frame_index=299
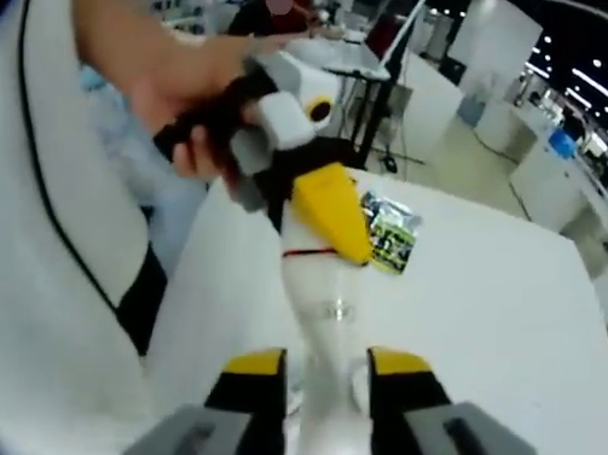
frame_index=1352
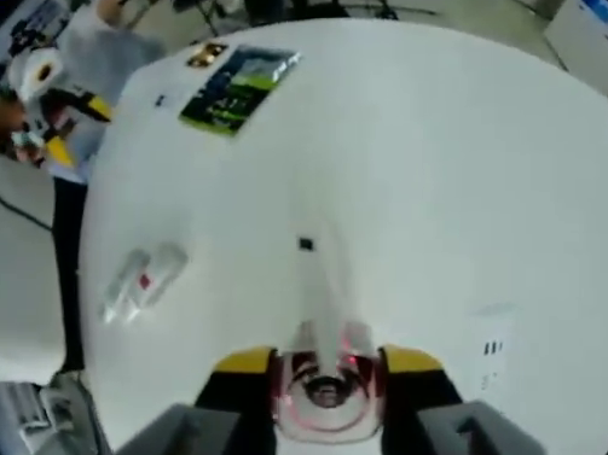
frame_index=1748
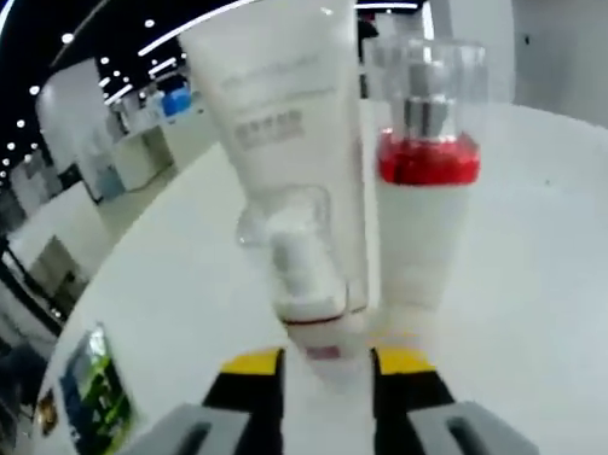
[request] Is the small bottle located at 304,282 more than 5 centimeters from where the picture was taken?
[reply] Yes
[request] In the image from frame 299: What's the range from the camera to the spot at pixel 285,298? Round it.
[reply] 30 centimeters
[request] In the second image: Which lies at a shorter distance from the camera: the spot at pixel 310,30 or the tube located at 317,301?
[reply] The tube located at 317,301
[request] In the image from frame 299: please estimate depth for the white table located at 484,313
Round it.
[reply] 32 centimeters
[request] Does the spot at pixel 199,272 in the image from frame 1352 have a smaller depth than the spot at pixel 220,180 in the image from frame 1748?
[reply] Yes
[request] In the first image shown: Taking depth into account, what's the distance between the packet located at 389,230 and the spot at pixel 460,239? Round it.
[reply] 16 centimeters
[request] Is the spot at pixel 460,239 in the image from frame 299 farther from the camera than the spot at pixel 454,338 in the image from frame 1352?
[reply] Yes
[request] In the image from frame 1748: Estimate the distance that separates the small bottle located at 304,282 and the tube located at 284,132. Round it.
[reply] 5 centimeters
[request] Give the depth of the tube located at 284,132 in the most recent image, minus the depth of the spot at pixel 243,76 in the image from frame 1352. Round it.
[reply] -22 centimeters
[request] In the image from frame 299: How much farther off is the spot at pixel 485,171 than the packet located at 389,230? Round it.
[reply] 180 centimeters
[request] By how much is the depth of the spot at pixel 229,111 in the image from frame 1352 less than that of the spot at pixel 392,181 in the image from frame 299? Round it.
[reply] 21 centimeters
